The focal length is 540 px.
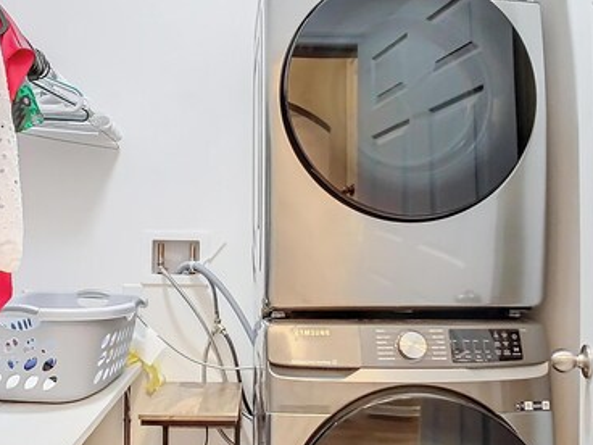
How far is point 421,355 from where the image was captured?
1.13 m

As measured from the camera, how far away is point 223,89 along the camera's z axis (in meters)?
2.03

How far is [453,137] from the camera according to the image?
122cm

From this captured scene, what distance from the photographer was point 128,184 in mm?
1969

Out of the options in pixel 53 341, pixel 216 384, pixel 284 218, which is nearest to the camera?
pixel 284 218

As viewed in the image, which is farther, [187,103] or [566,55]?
[187,103]

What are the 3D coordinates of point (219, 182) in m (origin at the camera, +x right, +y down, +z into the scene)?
(-0.29, -0.14, 2.01)

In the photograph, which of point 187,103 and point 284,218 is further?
point 187,103

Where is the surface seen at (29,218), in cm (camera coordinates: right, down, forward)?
(-98, -1, 191)

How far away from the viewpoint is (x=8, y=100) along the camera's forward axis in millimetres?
926

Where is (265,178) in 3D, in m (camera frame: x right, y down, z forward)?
(-0.07, -0.09, 1.19)

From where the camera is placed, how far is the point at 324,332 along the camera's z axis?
3.68 feet

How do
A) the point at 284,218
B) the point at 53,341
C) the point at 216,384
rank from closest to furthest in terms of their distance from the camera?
1. the point at 284,218
2. the point at 53,341
3. the point at 216,384

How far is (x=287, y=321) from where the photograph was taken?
115 cm

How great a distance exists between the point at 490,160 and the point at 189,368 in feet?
4.22

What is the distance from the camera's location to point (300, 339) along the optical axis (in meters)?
1.11

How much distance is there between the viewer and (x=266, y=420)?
1.12 meters

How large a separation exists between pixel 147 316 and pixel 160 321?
0.17 feet

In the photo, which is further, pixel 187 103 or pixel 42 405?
pixel 187 103

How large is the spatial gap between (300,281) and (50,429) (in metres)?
0.71

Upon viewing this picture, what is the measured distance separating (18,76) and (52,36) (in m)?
1.03

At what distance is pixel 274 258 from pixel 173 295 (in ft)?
3.07

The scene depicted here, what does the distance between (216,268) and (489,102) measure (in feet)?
3.64
